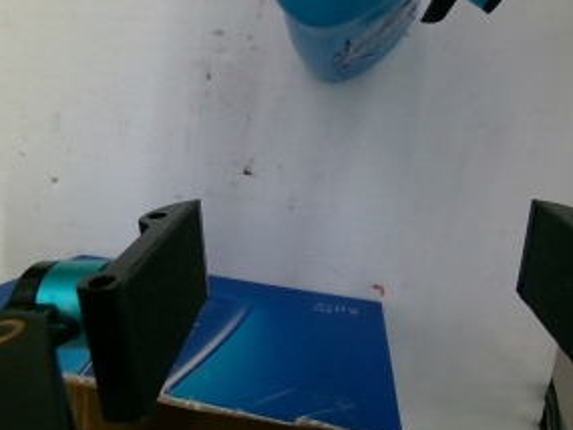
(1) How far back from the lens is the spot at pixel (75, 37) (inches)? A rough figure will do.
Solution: approx. 13 inches
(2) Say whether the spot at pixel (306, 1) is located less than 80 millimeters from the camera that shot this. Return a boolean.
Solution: false
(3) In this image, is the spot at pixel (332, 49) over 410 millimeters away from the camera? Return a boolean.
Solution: false
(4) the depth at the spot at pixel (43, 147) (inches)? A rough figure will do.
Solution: approx. 14 inches
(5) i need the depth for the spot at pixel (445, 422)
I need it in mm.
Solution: approx. 346 millimeters
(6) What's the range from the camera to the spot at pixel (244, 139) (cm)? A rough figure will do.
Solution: approx. 33 centimeters
